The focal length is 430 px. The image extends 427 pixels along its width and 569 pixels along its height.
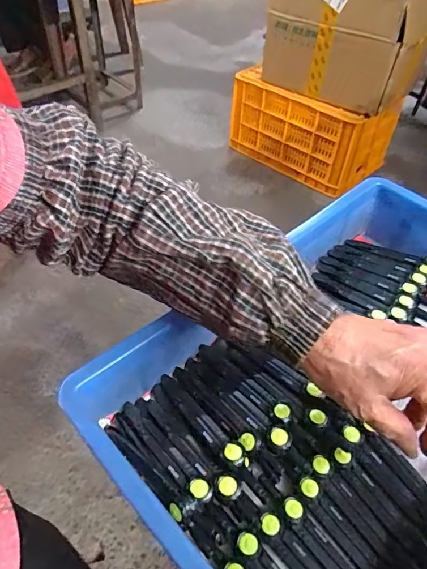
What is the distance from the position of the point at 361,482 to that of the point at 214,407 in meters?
0.129

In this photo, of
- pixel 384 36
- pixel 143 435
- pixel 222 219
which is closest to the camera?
pixel 222 219

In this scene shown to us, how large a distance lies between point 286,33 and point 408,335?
128.0 cm

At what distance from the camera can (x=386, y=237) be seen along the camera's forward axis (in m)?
0.521

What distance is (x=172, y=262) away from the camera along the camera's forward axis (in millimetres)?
287

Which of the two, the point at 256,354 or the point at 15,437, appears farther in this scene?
the point at 15,437

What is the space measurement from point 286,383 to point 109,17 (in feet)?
8.698

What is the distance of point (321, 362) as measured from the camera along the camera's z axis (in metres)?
0.259

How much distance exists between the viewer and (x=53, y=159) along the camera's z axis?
10.70 inches

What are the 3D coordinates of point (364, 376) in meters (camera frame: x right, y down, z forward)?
(0.089, 0.054, 0.252)

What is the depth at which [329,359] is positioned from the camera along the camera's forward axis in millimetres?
256

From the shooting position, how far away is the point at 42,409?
873 millimetres

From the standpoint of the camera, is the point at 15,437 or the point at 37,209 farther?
the point at 15,437

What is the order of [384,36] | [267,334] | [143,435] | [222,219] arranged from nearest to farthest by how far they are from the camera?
1. [267,334]
2. [222,219]
3. [143,435]
4. [384,36]

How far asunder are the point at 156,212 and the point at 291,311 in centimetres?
10.9

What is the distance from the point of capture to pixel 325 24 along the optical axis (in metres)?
1.170

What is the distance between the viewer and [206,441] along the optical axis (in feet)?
1.097

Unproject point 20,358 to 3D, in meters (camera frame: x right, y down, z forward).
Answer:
(-0.438, 0.168, 0.958)

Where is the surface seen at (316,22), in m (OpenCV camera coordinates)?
(0.282, -0.715, 1.183)

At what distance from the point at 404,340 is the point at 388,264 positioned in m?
0.247

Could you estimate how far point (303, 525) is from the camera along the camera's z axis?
0.313 m

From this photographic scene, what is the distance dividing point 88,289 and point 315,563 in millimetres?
909

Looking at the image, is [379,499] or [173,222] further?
[379,499]
